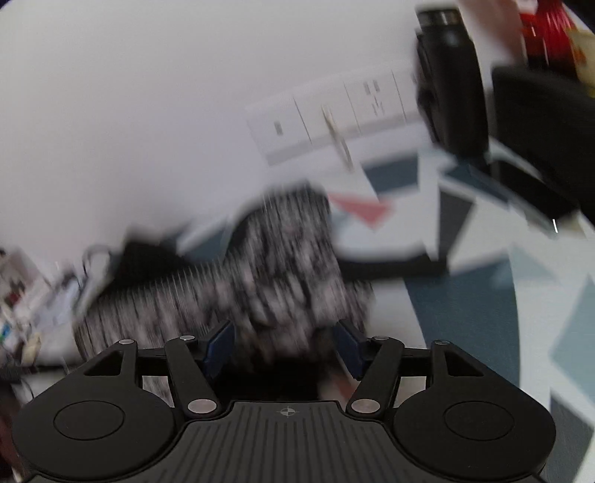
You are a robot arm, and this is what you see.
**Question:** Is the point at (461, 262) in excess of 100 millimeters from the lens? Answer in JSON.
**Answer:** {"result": true}

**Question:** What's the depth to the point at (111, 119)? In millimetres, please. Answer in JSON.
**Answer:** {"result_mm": 386}

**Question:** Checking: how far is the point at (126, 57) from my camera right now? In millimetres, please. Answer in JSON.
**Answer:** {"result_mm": 315}

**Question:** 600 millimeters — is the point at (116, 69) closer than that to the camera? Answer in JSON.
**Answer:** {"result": true}

